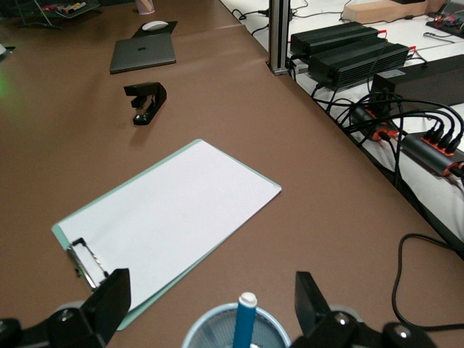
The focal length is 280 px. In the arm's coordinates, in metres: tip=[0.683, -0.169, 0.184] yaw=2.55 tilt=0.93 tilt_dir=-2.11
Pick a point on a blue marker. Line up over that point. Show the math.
Blue marker: pixel (244, 319)
Where the gripper would land: (229, 331)
Error right in the image ≈ 0.013 m
Error up in the image ≈ 0.003 m
Image right, in the arm's axes = (cos(yaw), sin(yaw)) = (cos(2.55), sin(2.55)) = (-0.830, 0.558)
Image up, in the arm's axes = (-sin(yaw), cos(yaw)) = (-0.558, -0.830)
Move = error right * image right + error up * image up = 0.013 * (-0.830, 0.558) + 0.003 * (-0.558, -0.830) = (-0.012, 0.005) m
Target = tip + move = (0.683, -0.169) + (-0.012, 0.005) = (0.671, -0.164) m
Length of the move = sqrt((-0.012)^2 + 0.005^2) = 0.013 m
Lined up to begin with (within 0.02 m)? 0.013 < 0.02, so yes
